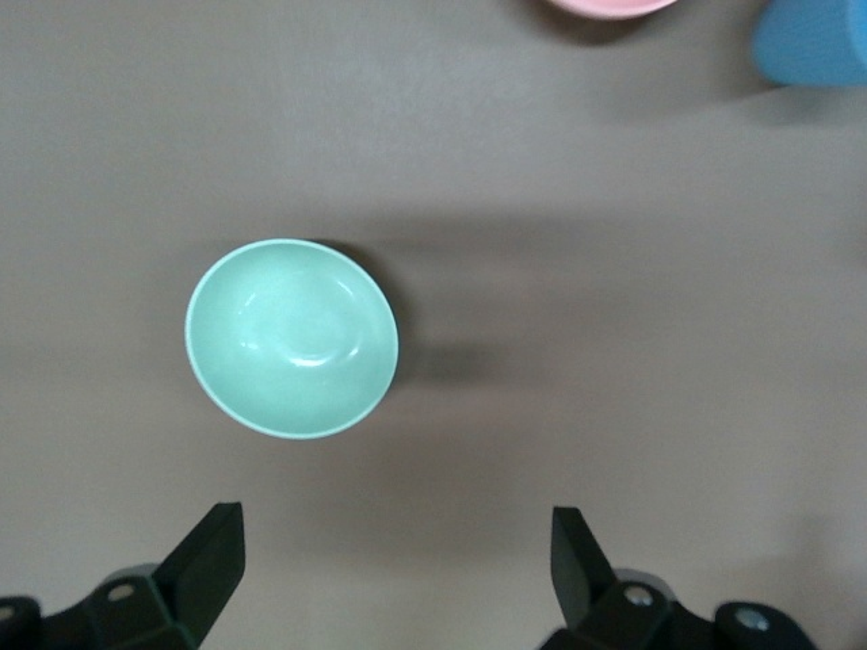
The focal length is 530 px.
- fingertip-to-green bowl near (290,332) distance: 24.6 cm
